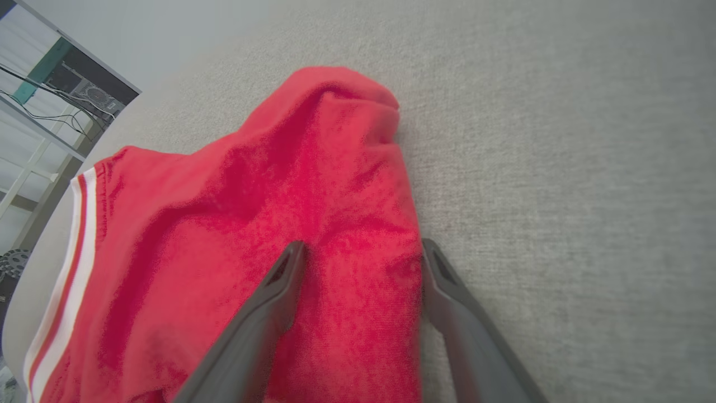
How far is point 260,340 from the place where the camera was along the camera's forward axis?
0.068 meters

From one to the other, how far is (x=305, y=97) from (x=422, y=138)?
48 millimetres

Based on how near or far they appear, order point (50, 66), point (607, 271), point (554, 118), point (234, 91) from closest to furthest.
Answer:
1. point (607, 271)
2. point (554, 118)
3. point (234, 91)
4. point (50, 66)

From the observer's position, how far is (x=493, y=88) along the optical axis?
10.7 cm

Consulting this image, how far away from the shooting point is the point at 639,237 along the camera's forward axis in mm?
67

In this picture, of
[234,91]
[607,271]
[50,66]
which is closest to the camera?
[607,271]

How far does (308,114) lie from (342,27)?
13.5 centimetres

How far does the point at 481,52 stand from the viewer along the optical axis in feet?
0.391

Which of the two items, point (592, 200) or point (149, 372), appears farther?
point (149, 372)

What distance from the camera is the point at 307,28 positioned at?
0.738ft

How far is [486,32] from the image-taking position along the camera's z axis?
4.87 inches

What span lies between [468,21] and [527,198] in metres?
0.101

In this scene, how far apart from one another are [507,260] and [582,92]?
6.4cm

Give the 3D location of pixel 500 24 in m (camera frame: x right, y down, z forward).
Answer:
(0.066, -0.080, 0.123)

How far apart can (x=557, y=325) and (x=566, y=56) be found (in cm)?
9.5

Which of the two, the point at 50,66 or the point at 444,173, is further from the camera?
the point at 50,66

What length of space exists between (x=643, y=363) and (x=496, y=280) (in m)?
0.034

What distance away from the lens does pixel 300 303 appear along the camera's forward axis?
0.313 ft

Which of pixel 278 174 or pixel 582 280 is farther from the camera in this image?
pixel 278 174

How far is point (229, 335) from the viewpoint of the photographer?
6.5 centimetres

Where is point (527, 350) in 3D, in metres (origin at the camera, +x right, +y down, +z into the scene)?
(0.043, 0.038, 0.068)

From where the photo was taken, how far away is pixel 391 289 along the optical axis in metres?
0.081

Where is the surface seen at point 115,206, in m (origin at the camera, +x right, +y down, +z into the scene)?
(-0.142, 0.003, 0.159)
